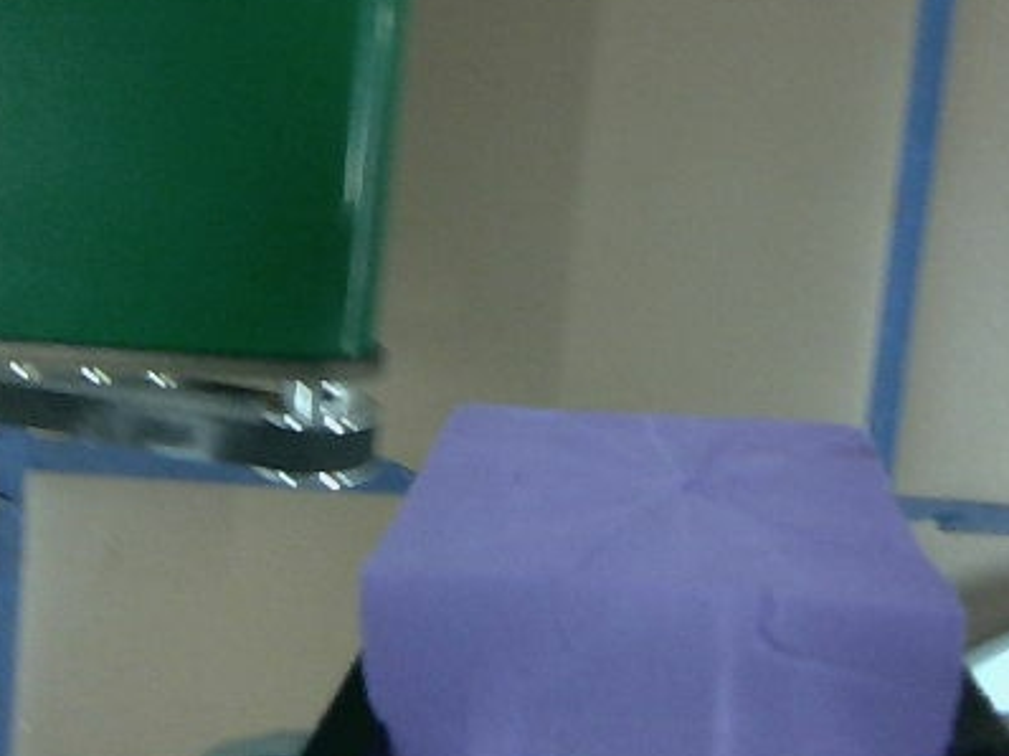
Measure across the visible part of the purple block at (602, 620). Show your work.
Real span ≈ 6.1 cm
Edges: (363, 620), (962, 620)
Span in pixels = 962 − 363 = 599 px
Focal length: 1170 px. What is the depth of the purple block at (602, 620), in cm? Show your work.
Depth = focal length × real span ÷ span in pixels = 1170 × 6.1 ÷ 599 = 11.9 cm
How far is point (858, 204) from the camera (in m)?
0.350
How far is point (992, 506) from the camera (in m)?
0.361
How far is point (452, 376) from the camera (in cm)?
34.6
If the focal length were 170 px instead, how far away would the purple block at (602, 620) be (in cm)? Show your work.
Depth = focal length × real span ÷ span in pixels = 170 × 6.1 ÷ 599 = 1.7 cm
